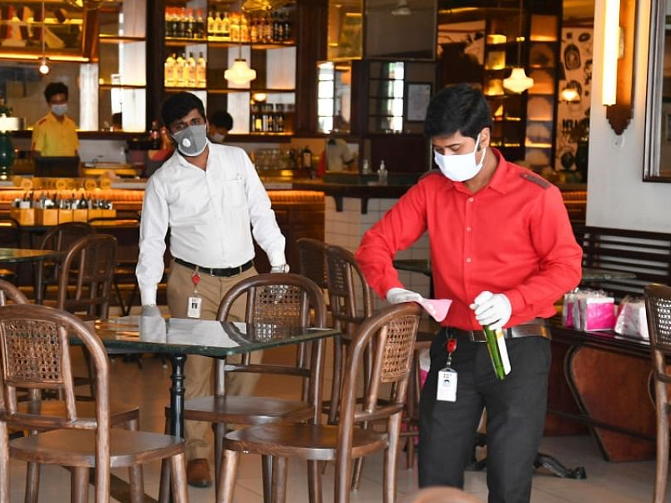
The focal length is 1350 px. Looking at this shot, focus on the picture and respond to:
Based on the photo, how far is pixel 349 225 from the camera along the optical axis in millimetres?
11119

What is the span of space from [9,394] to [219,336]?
27.4 inches

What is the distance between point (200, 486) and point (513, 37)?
11354 mm

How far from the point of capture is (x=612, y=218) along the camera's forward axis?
25.3ft

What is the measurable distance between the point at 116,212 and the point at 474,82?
24.1 ft

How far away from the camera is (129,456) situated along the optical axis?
355cm

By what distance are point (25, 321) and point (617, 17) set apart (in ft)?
15.9

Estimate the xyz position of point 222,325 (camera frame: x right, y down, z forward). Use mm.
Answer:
(-371, 244, 4407)

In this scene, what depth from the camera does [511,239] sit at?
147 inches

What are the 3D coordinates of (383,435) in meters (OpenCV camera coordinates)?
(0.14, 0.54, 3.93)

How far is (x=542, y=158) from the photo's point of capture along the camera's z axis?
16344mm

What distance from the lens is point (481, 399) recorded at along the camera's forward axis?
12.3 feet

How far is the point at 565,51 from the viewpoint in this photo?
1667 cm

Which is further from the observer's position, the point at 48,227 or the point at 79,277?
the point at 48,227

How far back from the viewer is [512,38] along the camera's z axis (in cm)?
1609

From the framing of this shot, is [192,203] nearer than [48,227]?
Yes

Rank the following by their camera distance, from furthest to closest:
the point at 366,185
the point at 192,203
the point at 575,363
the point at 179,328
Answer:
the point at 366,185 → the point at 575,363 → the point at 192,203 → the point at 179,328

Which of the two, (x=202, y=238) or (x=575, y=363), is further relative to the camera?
(x=575, y=363)

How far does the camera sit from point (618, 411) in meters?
6.76

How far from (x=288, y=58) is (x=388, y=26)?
2374 millimetres

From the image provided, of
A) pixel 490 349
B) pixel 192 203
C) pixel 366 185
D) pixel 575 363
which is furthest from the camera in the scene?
pixel 366 185

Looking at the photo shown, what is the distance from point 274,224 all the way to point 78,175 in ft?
21.4

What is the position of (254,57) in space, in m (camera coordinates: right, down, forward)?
(-0.90, -2.18, 15.04)
